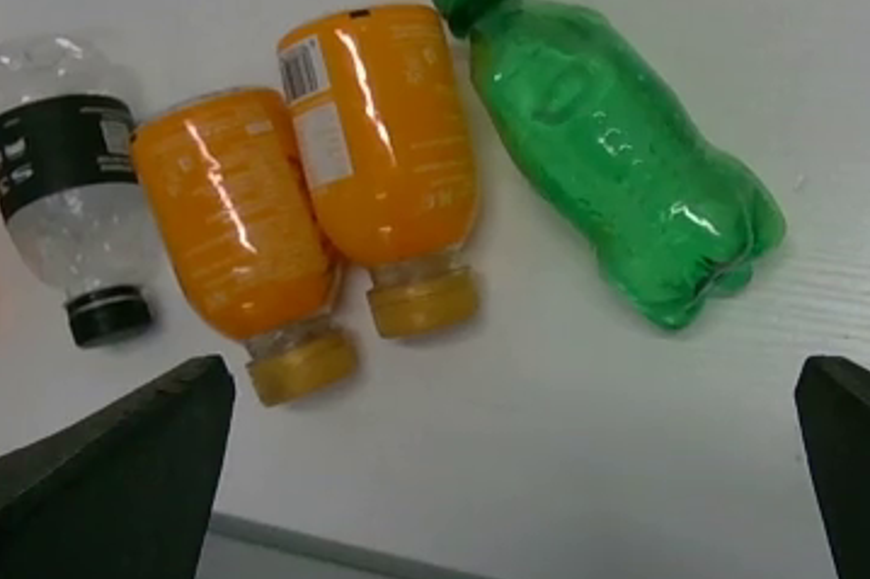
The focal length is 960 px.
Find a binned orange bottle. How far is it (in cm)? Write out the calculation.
Location: (369, 78)
Edges: (352, 13), (430, 331)
Apparent size = √((430 - 352)² + (331 - 13)²) = 327 px
Physical size ≈ 11.6 cm
Distance from the camera = focal length × physical size / apparent size = 960 × 11.6 / 327 = 34.1 cm
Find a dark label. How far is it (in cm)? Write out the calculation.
Location: (56, 144)
Edges: (47, 101), (72, 187)
Apparent size = √((72 - 47)² + (187 - 101)²) = 90 px
Physical size ≈ 3.9 cm
Distance from the camera = focal length × physical size / apparent size = 960 × 3.9 / 90 = 41.6 cm
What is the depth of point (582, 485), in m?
0.35
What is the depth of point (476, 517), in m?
0.36
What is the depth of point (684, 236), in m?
0.30
